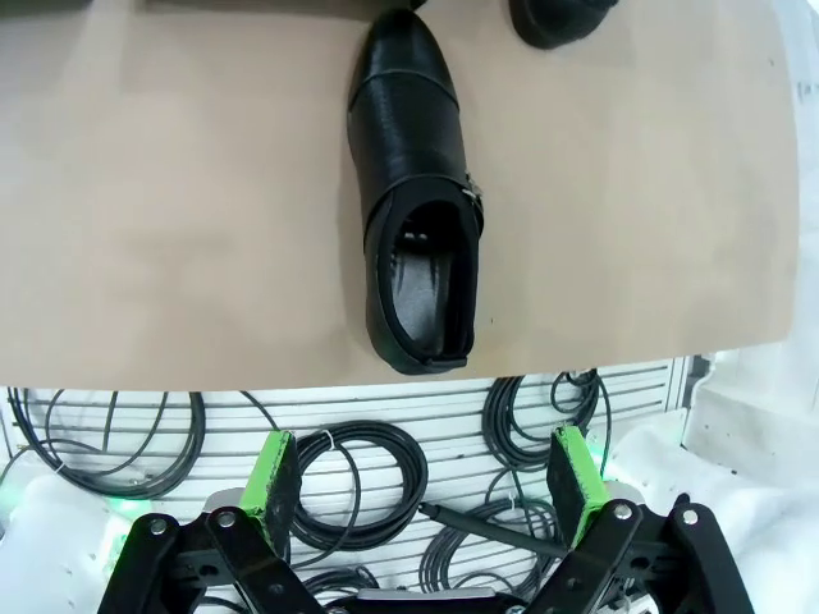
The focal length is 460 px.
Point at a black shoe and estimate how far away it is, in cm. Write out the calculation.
Location: (393, 140)
Edges: (361, 197), (473, 186)
Span in the image = √((473 − 361)² + (197 − 186)²) = 113 px
True span ≈ 7.2 cm
Distance = focal length × true span / span in the image = 460 × 7.2 / 113 = 29.3 cm
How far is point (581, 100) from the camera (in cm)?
39.2
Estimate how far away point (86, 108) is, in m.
0.265
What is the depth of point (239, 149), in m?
0.310
